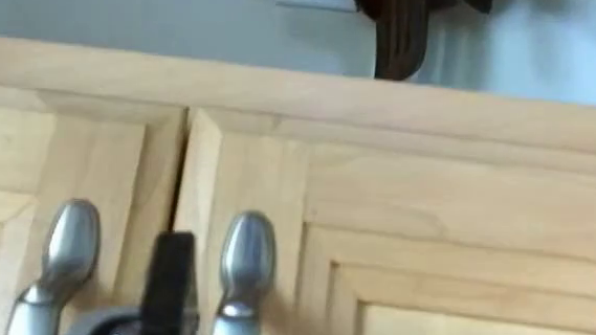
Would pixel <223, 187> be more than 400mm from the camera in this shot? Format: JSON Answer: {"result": false}
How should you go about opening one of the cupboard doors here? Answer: Grip its handle and pull gently
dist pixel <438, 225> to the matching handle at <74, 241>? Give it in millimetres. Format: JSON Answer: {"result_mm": 107}
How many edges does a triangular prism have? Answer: Nine
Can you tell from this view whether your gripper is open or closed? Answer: No, not enough is visible
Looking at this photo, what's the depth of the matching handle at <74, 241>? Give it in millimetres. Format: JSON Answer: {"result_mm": 218}
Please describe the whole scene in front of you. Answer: I'm looking at a pair of pale wooden cabinet doors, each with a shiny silver handle near where they meet. Above the doors is a pale bluish-grey surface with a dark brown slotted utensil partly in view. A blurry black part, probably my gripper, shows at the bottom edge.
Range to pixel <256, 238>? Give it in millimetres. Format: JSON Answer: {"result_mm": 222}
